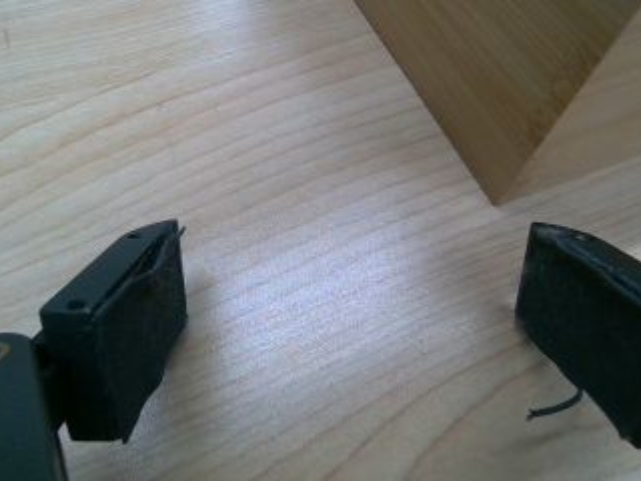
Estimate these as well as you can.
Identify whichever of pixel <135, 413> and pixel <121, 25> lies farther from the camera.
pixel <121, 25>
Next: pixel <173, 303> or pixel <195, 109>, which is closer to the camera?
pixel <173, 303>
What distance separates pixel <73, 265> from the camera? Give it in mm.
106 mm
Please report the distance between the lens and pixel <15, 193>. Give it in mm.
115 mm
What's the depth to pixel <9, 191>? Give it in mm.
115 mm
